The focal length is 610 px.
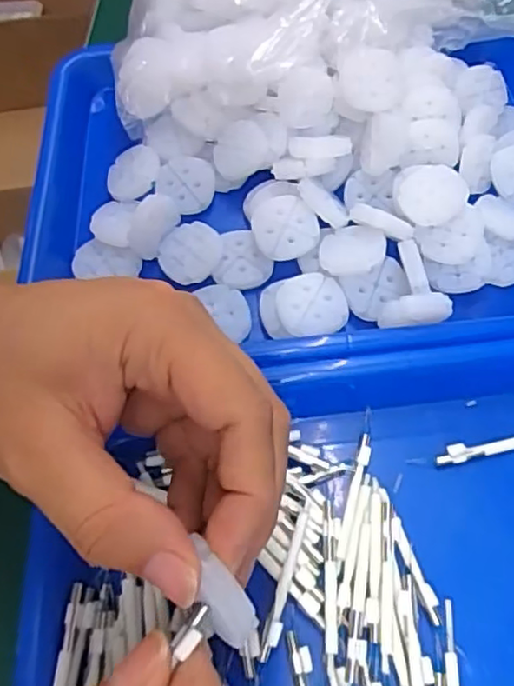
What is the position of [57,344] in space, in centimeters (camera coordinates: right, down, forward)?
(-6.5, -0.1, 20.6)

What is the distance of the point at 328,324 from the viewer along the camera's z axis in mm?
315

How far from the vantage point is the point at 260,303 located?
33.3 cm

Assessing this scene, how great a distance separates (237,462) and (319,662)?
4.25 inches

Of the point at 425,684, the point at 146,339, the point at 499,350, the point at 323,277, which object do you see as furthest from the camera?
the point at 323,277

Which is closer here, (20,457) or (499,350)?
(20,457)

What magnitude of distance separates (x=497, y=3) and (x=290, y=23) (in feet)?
0.415

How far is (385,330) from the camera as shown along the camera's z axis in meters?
0.303

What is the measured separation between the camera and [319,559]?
28.0 centimetres

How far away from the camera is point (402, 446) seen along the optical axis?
304 millimetres

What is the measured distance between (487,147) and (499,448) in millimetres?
172

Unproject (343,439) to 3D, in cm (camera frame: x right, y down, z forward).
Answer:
(4.2, 4.5, 30.9)

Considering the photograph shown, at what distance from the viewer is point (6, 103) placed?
88.5 centimetres

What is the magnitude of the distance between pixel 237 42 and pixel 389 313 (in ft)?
0.593

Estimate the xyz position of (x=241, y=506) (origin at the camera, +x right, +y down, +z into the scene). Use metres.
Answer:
(-0.004, 0.050, 0.206)

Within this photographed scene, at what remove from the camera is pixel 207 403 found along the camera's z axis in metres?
0.205

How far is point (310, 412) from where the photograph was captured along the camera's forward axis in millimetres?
312

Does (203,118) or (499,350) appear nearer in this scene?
(499,350)

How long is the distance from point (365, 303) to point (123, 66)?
0.691 feet

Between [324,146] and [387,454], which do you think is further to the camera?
[324,146]

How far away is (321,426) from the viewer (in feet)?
1.018

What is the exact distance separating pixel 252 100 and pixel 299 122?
32 mm

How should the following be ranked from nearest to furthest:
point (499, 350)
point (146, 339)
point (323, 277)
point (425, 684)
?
point (146, 339) → point (425, 684) → point (499, 350) → point (323, 277)
